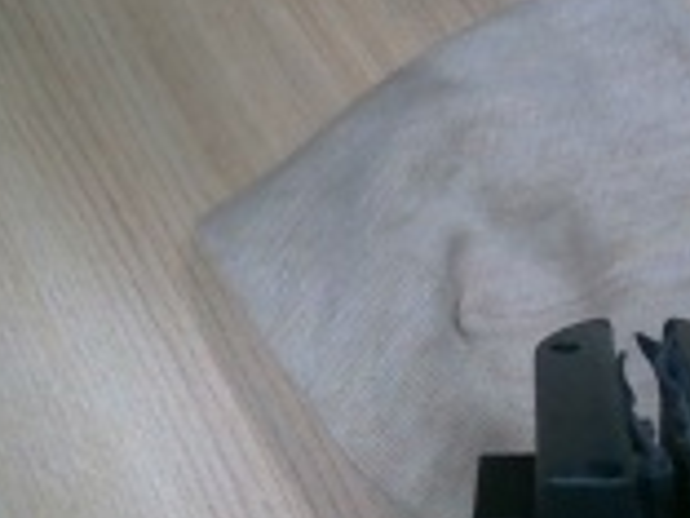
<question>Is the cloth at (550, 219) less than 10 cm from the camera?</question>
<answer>nope</answer>
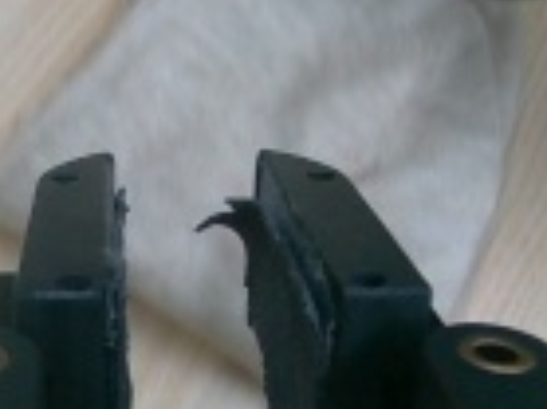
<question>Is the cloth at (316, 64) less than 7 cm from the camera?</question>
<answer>nope</answer>
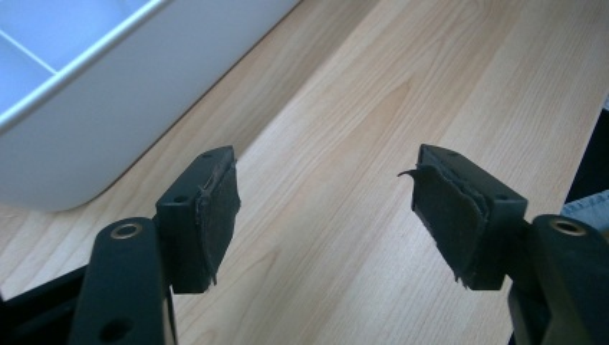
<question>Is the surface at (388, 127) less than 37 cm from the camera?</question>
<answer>yep</answer>
